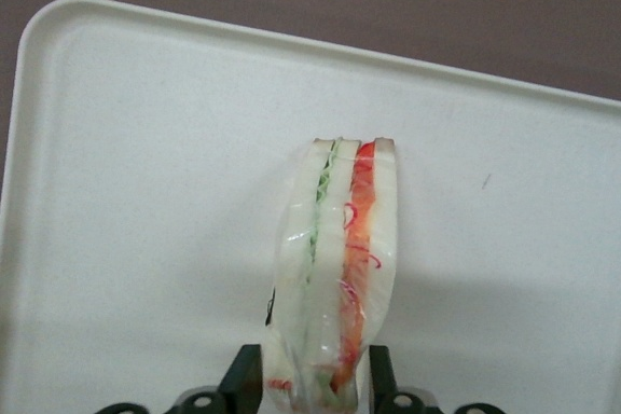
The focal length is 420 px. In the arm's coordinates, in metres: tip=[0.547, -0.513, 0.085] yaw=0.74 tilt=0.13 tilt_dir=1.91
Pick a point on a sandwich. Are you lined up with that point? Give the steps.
Sandwich: at (332, 280)
Going straight down, the gripper lands at: (316, 365)
Gap right in the picture ≈ 0.006 m
Gap up in the picture ≈ 0.036 m
Picture right, in the arm's axes = (cos(yaw), sin(yaw)) = (cos(0.74), sin(0.74)) = (0.738, 0.674)
Picture up, in the arm's axes = (-sin(yaw), cos(yaw)) = (-0.674, 0.738)
Move = gap right × picture right + gap up × picture up = 0.006 × (0.738, 0.674) + 0.036 × (-0.674, 0.738) = (-0.020, 0.031) m
Goal = tip + move = (0.547, -0.513) + (-0.020, 0.031) = (0.527, -0.482) m
Length of the move = √((-0.020)² + 0.031²) = 0.037 m
Lined up (within 0.02 m)? 0.037 ≥ 0.02, so no
